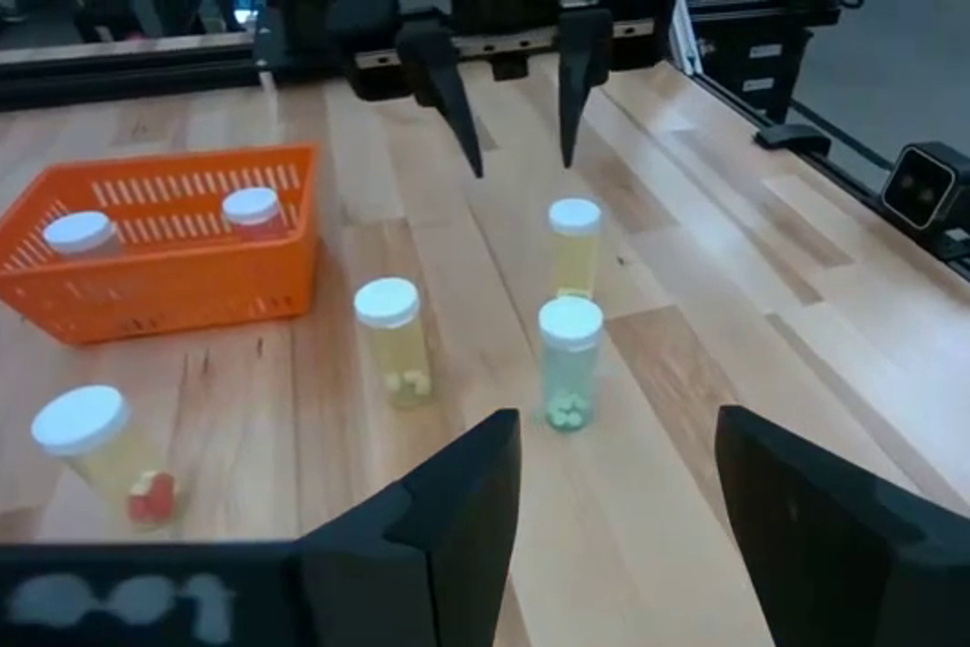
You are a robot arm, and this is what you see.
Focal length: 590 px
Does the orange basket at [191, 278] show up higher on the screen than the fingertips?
Yes.

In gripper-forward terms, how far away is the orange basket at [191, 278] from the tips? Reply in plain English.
7.2 inches along the approach axis.

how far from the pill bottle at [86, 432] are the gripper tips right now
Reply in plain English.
About 7.7 inches.

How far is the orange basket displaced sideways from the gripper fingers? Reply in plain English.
About 7.9 inches to the left.

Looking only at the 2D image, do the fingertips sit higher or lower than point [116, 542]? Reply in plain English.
In the 2D image, the fingertips appear higher than point [116, 542].

